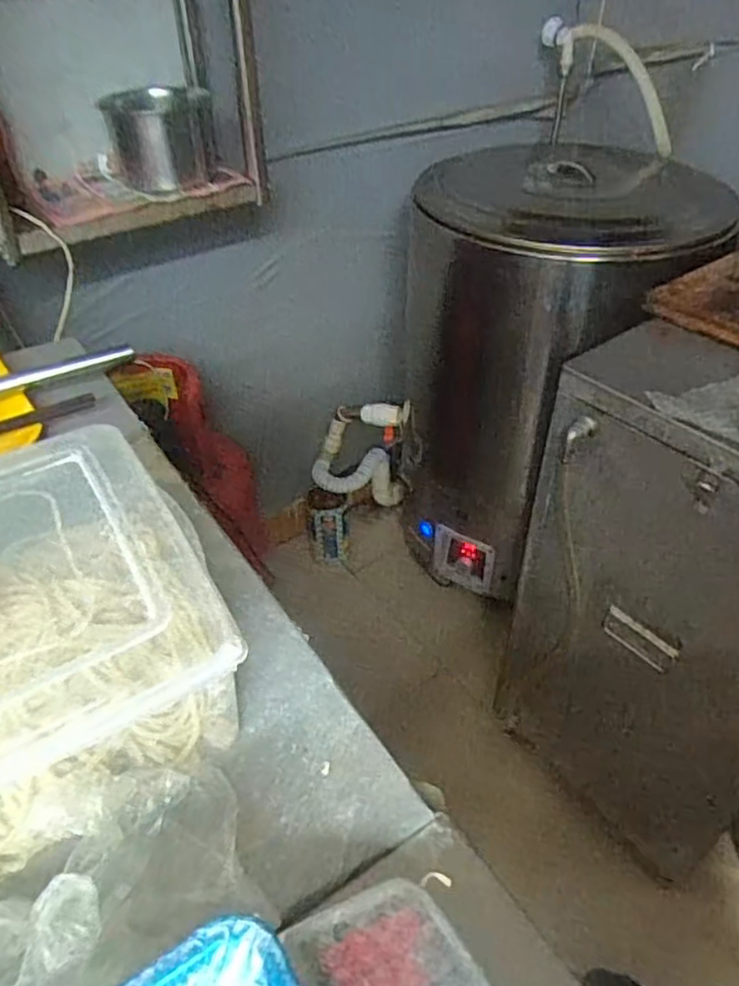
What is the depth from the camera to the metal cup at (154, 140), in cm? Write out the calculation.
Edge pixels: (98, 110), (211, 110)
True size across the view ≈ 15.8 cm
Size in pixels = 211 - 98 = 113 px
Focal length ≈ 670 px
Depth = focal length · true size / size in pixels = 670 · 15.8 / 113 = 93.7 cm
